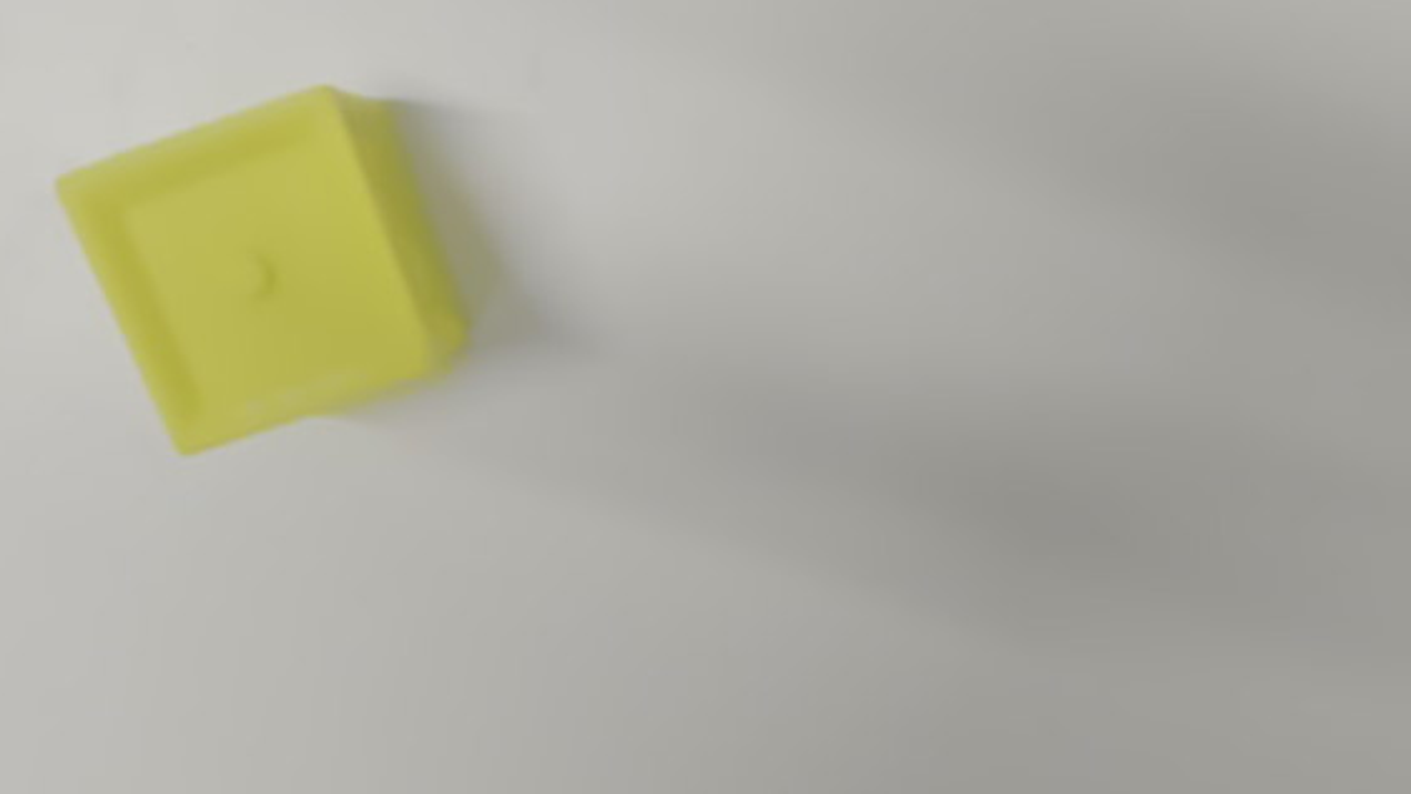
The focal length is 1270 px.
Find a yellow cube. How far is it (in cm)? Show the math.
Pixel: (264, 255)
Edges: (213, 123), (320, 413)
Apparent size = sqrt((320 - 213)**2 + (413 - 123)**2) = 309 px
Actual size ~ 5.5 cm
Depth = focal length * actual size / apparent size = 1270 * 5.5 / 309 = 22.6 cm
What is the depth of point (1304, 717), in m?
0.32
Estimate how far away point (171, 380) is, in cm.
24.7
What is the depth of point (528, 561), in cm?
30.8
